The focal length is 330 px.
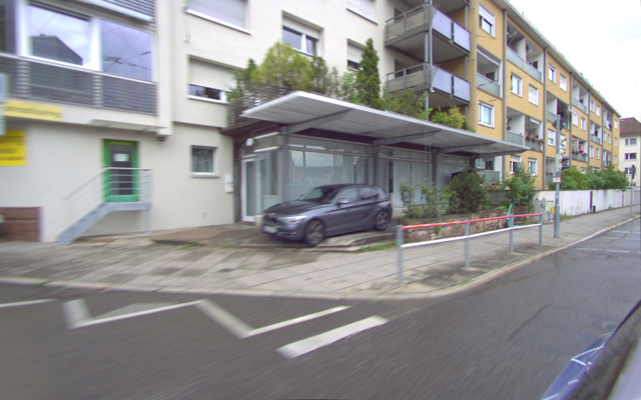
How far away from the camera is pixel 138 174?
413 inches

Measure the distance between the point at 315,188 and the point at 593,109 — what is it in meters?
47.7

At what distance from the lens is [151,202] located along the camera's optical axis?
9.77 meters

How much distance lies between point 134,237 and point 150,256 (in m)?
2.09

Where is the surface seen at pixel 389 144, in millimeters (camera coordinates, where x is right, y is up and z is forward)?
(3039, 2073, 13760)

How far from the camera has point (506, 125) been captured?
85.8ft

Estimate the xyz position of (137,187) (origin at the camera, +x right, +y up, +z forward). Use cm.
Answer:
(-565, 27, 1049)

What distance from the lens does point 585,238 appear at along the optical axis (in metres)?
11.8

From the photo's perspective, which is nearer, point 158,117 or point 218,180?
point 158,117

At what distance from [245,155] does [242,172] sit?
0.64m

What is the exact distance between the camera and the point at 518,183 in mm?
14453

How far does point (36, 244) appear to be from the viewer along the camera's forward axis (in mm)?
8374

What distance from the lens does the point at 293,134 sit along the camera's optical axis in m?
10.5

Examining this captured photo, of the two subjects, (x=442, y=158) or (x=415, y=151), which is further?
(x=442, y=158)

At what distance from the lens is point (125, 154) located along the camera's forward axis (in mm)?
10304

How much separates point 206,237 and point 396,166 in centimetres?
885

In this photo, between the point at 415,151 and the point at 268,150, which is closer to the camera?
the point at 268,150

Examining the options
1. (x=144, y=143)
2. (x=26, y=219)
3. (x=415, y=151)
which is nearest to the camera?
(x=26, y=219)

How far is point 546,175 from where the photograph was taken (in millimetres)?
28154

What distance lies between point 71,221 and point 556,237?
50.8ft

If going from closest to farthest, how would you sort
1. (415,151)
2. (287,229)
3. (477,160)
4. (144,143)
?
(287,229), (144,143), (415,151), (477,160)

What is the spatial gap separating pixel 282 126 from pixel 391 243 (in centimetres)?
463

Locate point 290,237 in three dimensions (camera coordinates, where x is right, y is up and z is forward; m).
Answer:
(-0.60, -0.95, 7.85)
